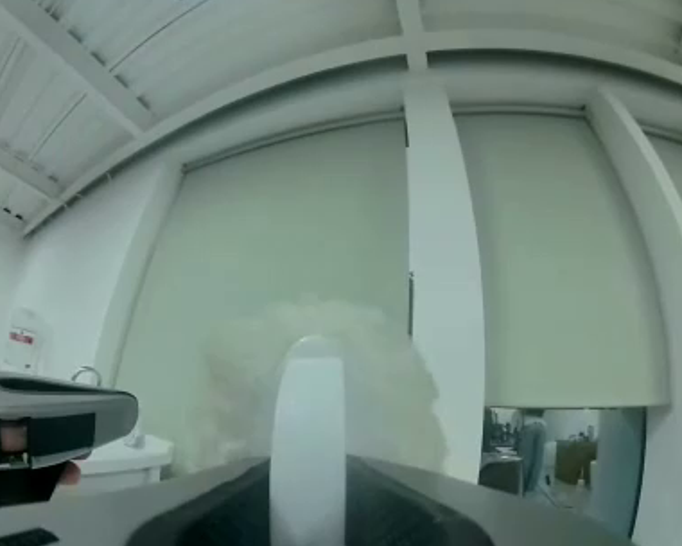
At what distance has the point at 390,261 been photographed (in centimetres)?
109.2

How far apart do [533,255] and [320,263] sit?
2.820 ft

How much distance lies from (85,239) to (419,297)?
8.275ft

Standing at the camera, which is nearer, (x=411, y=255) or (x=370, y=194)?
(x=411, y=255)

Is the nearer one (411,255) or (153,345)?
(411,255)

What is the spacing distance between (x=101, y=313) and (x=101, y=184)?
1.693 metres

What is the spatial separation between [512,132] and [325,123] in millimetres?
1032

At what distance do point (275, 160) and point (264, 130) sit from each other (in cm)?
25.2

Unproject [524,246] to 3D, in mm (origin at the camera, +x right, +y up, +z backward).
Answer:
(715, 120, -973)

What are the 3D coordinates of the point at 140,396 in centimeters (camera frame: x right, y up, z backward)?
(-103.4, -60.2, -110.3)

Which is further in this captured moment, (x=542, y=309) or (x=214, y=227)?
(x=214, y=227)

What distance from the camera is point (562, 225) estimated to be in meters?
0.971

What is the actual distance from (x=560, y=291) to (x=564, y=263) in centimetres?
12.6

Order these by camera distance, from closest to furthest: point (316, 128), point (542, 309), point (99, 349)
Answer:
point (542, 309) < point (99, 349) < point (316, 128)

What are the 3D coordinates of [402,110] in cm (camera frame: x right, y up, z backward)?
(35.0, 92.3, -146.0)

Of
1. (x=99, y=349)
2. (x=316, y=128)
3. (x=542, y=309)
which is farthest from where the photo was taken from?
(x=316, y=128)

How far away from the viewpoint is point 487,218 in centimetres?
106.9

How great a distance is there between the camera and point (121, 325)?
4.261 ft

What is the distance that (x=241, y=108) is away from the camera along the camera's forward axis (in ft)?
5.517

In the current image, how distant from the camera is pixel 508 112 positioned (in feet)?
4.311

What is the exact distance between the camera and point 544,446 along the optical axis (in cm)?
80.3

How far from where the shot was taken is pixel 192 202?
65.53 inches

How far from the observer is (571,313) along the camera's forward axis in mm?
819
